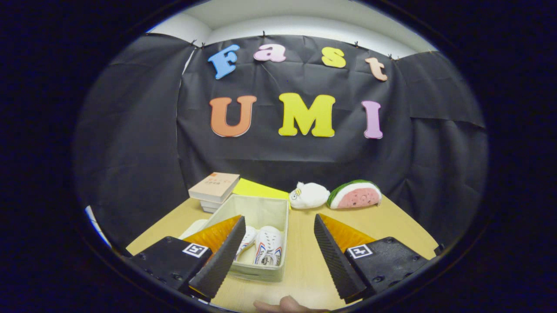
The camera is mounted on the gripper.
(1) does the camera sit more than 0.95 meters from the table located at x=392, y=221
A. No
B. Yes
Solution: A. No
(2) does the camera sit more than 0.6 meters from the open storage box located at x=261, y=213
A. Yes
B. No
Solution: B. No
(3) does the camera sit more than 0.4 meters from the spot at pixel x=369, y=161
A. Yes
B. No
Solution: A. Yes
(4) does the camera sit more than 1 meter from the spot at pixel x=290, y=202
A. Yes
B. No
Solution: B. No
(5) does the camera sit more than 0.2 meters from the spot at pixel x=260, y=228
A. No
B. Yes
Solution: B. Yes
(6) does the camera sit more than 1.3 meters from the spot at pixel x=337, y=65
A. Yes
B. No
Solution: B. No
